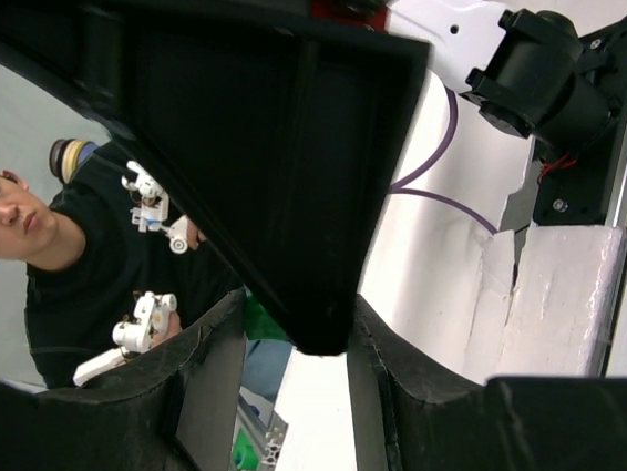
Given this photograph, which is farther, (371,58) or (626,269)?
(626,269)

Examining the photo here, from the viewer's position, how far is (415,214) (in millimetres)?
653

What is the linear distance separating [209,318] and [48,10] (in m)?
0.073

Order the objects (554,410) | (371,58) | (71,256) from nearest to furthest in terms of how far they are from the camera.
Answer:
(554,410) → (371,58) → (71,256)

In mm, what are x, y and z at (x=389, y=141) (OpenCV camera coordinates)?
(16, -20, 92)

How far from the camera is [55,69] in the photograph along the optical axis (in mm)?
80

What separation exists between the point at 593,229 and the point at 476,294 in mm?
150

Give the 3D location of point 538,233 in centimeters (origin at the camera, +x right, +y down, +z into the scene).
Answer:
(22.1, -0.2, 42.5)

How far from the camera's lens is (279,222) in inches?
3.96

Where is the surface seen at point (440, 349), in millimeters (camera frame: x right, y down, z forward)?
(152, 137, 517)

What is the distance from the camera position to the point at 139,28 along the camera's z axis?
0.264 ft

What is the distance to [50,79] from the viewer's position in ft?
0.260

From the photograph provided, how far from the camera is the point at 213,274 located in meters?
1.076

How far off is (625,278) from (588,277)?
0.027m

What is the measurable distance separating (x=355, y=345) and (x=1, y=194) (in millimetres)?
899

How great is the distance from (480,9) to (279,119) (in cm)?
30.7

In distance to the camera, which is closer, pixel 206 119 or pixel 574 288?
pixel 206 119

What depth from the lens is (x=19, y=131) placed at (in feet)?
6.816

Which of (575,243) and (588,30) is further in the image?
(588,30)

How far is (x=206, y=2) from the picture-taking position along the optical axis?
0.258 ft

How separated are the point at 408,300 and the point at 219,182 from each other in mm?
536

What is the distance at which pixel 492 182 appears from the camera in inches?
20.97

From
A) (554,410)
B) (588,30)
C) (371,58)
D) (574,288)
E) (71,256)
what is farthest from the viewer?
(71,256)
